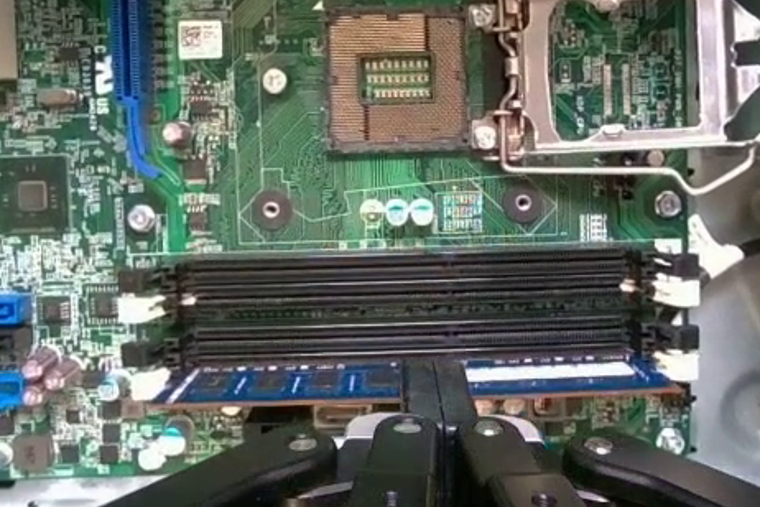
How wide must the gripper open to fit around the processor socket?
The processor socket: about 4.0 cm.
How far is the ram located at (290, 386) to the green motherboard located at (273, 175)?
Close to 6.1 cm.
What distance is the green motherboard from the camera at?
Roughly 19.5 cm from the viewpoint.
